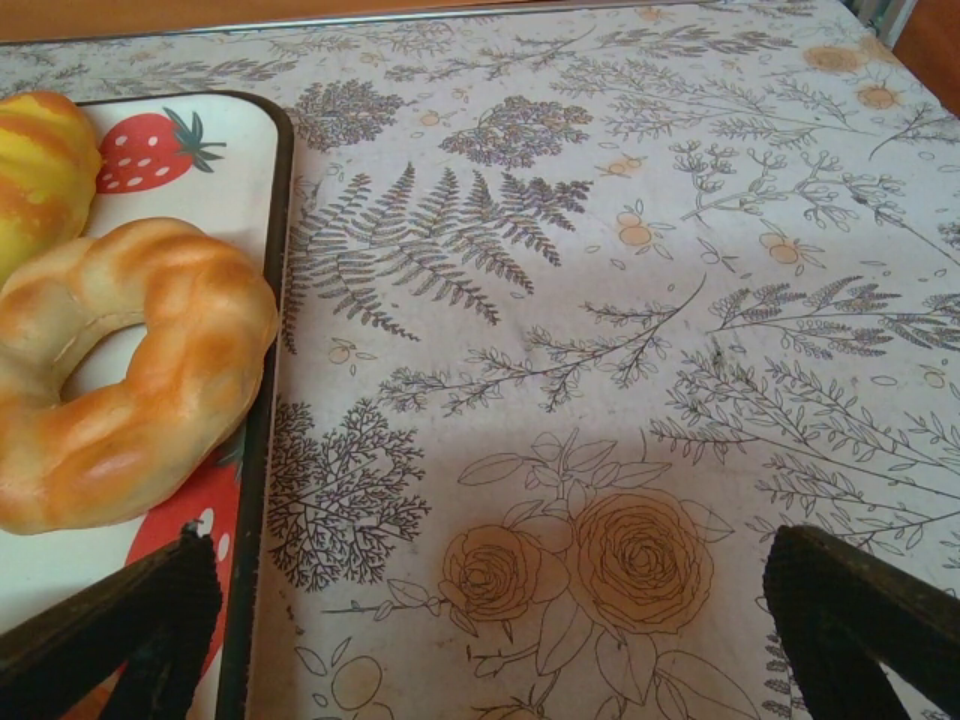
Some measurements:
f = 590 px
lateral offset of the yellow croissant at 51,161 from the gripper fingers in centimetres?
left: 16.7
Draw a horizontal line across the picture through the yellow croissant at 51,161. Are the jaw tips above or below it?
below
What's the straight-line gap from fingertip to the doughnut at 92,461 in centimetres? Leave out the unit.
11.2
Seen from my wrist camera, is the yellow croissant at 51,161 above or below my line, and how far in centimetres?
up: 4.2
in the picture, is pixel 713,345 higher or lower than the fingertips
higher
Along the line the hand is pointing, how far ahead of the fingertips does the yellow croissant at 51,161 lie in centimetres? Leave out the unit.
16.0
